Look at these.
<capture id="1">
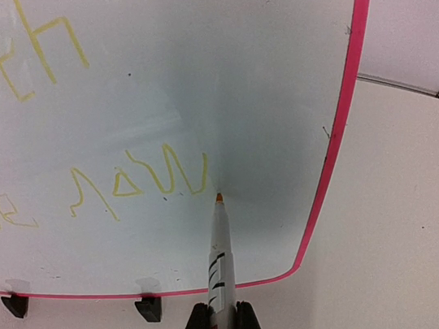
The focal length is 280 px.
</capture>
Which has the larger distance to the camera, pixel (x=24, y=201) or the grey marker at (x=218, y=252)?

pixel (x=24, y=201)

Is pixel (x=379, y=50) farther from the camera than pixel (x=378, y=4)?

yes

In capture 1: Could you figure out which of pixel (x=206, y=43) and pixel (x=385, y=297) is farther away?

pixel (x=385, y=297)

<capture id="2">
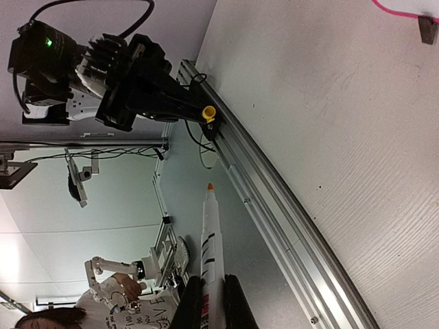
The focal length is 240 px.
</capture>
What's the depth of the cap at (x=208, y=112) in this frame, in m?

0.232 m

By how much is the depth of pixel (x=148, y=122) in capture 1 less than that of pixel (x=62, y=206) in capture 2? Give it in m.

1.303 m

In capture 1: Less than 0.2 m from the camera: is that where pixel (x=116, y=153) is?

yes

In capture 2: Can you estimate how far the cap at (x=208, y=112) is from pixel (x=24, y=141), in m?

0.762 m

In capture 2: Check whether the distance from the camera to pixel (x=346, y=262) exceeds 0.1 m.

yes

